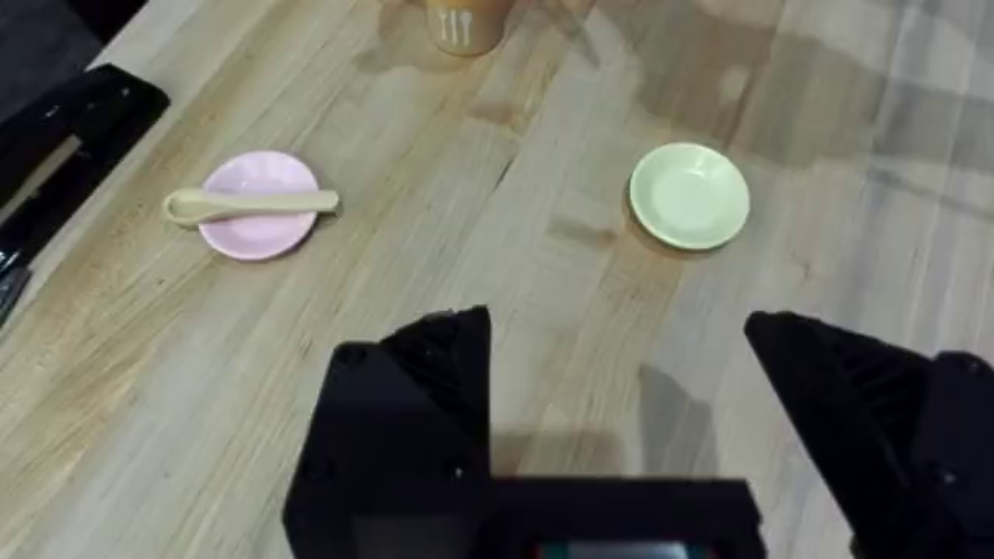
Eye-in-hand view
Input: Say the depth of the wooden spoon.
Output: approx. 36.3 cm
Input: Ignore everything else; how wide is the pale yellow plate at (688, 191)?
Output: approx. 7.9 cm
Input: i need the depth for the black stapler at (70, 134)
Output: approx. 36.0 cm
